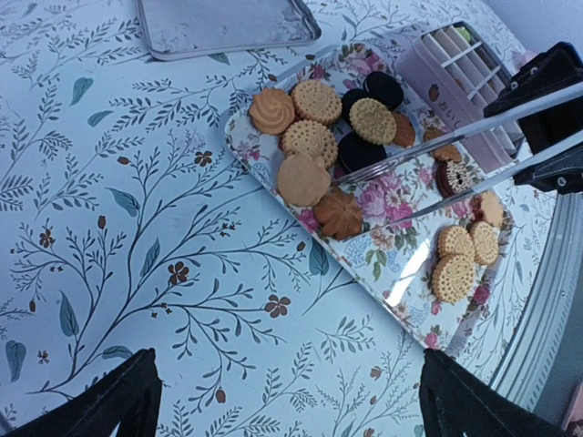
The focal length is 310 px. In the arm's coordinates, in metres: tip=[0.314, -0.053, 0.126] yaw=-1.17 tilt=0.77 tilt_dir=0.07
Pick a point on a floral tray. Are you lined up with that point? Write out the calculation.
Floral tray: pixel (392, 259)
Spot straight below the gripper: (237, 331)
Offset right in the picture ≈ 0.131 m
Offset up in the picture ≈ 0.056 m
Picture right, in the arm's axes = (cos(yaw), sin(yaw)) = (cos(-1.17), sin(-1.17)) = (0.390, -0.921)
Picture up, in the arm's axes = (-sin(yaw), cos(yaw)) = (0.921, 0.390)
Move = offset right * picture right + offset up * picture up = 0.131 * (0.390, -0.921) + 0.056 * (0.921, 0.390) = (0.103, -0.099) m
New position = tip + move = (0.314, -0.053) + (0.103, -0.099) = (0.417, -0.152) m
Distance to move = sqrt(0.103^2 + (-0.099)^2) = 0.143 m
Lined up (within 0.02 m)? 0.143 >= 0.02, so no
